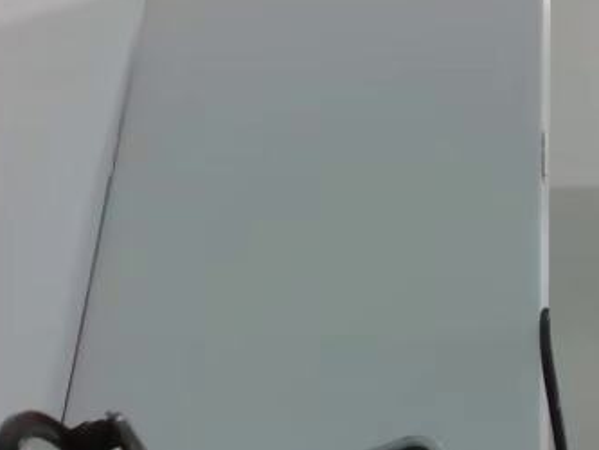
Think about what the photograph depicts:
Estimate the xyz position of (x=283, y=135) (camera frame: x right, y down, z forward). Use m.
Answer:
(-0.014, -0.077, 0.954)

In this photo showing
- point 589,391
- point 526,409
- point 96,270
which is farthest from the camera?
point 589,391

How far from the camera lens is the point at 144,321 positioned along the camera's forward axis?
0.899 meters

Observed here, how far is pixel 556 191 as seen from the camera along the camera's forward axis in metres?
1.894

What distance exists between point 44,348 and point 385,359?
266mm

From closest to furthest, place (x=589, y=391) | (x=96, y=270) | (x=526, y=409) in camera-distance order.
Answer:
1. (x=526, y=409)
2. (x=96, y=270)
3. (x=589, y=391)

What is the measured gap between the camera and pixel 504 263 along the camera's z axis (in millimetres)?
860

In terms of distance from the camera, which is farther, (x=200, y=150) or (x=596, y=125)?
(x=596, y=125)

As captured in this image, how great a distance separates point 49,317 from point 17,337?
51mm

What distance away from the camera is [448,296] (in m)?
0.856

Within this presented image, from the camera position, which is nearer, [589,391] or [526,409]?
[526,409]

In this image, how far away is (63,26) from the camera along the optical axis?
906 millimetres

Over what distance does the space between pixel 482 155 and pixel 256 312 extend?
227mm

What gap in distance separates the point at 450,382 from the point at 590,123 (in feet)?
4.018

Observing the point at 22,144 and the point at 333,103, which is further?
the point at 333,103

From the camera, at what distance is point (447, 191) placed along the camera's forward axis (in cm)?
89.8

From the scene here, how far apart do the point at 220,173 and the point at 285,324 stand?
0.157m

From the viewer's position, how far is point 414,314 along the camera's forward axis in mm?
854

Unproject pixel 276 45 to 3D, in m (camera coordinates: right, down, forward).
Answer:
(-0.021, -0.160, 1.002)

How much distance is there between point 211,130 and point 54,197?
0.162m

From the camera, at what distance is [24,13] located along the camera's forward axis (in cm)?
84.8

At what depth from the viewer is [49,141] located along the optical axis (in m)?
0.874

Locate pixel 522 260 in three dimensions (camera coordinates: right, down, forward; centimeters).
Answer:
(17.5, 2.8, 85.9)
